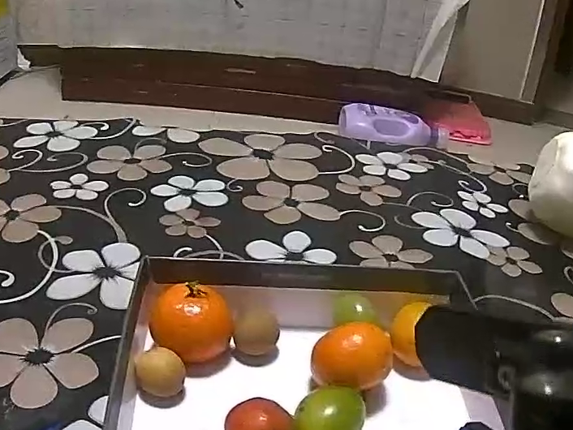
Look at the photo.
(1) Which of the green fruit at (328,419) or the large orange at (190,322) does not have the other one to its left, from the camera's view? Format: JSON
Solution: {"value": "the large orange"}
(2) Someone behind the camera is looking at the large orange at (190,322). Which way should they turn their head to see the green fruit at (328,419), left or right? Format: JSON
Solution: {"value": "right"}
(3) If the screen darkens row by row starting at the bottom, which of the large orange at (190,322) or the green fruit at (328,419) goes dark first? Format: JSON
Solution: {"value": "the green fruit"}
